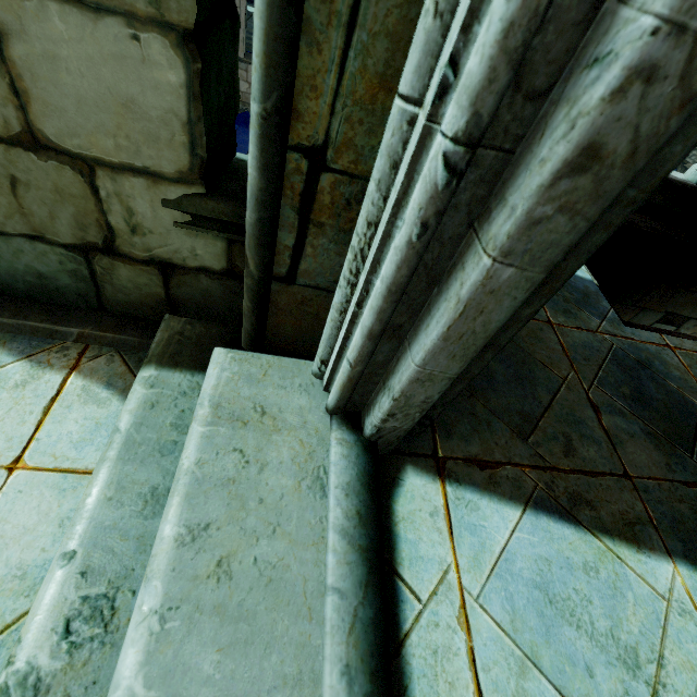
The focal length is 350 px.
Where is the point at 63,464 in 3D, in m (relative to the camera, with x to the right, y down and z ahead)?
(-1.10, 0.45, 1.34)

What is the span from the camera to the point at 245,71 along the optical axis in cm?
1270

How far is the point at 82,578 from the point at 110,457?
0.35 metres

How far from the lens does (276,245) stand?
1185 mm

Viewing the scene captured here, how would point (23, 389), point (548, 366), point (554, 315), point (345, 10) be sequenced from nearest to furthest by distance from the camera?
point (345, 10) → point (23, 389) → point (548, 366) → point (554, 315)

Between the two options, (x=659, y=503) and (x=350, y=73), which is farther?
(x=659, y=503)

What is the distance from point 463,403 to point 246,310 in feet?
3.38

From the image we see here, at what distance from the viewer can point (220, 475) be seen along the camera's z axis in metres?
1.04

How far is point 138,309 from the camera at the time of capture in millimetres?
1722

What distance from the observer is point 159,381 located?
54.7 inches

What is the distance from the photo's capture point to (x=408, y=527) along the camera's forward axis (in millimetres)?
1185

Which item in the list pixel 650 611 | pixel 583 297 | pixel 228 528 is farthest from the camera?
pixel 583 297

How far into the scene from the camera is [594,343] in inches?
84.4

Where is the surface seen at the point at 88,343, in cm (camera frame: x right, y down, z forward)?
(-124, -2, 167)

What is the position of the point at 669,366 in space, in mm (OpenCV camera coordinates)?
(2022, 113, 2197)

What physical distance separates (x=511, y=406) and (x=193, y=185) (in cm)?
164

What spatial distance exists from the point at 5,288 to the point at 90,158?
3.01 ft

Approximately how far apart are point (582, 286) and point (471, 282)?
2.40 meters

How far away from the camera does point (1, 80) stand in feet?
3.30

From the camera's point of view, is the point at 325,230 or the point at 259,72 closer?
the point at 259,72

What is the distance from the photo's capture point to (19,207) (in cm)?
131

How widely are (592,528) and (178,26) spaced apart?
84.7 inches

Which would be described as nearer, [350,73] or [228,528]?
[350,73]
